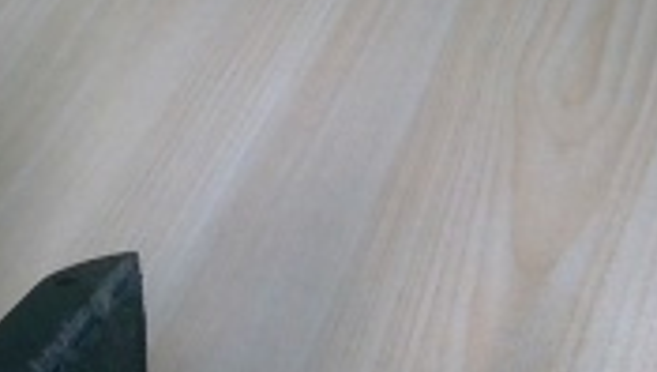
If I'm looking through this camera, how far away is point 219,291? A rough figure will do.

Measured from the camera, point 219,291 is 7 in away.

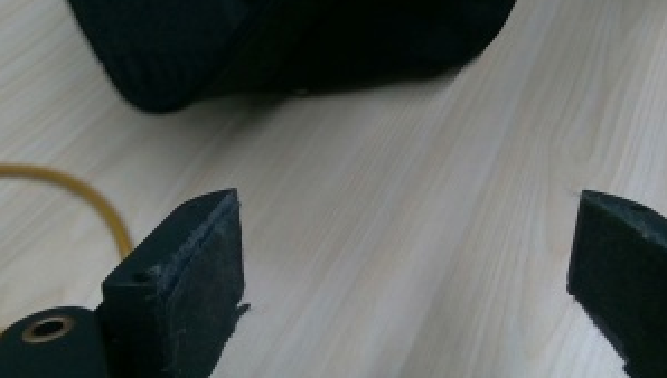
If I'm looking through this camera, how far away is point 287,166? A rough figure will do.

Measured from the camera, point 287,166 is 9 in away.

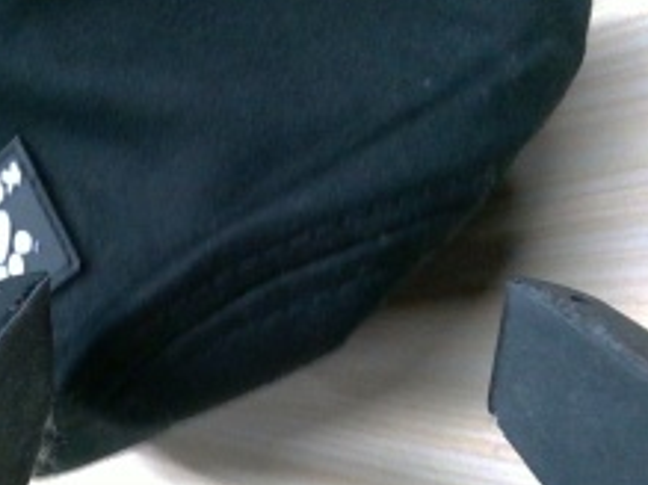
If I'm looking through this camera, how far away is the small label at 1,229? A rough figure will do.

Measured from the camera, the small label at 1,229 is 5 in away.

